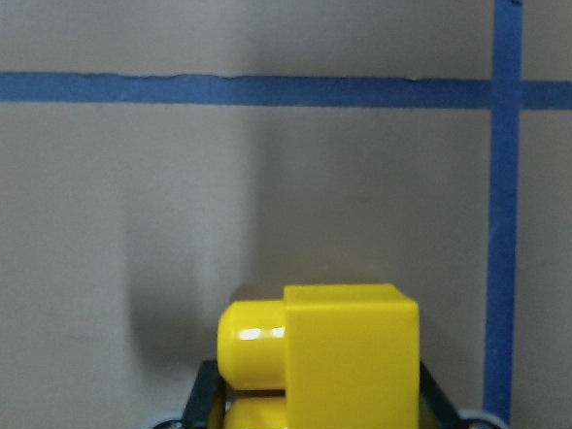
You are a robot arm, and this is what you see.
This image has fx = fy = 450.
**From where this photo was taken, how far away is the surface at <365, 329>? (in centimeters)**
12.6 cm from the camera.

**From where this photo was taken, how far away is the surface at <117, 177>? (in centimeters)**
I'd say 15.3 cm.

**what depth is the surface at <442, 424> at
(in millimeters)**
Maybe 116 mm.

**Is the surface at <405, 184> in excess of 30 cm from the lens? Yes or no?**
no

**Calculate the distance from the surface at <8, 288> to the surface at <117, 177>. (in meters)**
Roughly 0.053 m in a straight line.

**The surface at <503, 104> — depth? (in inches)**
Around 6.2 in.

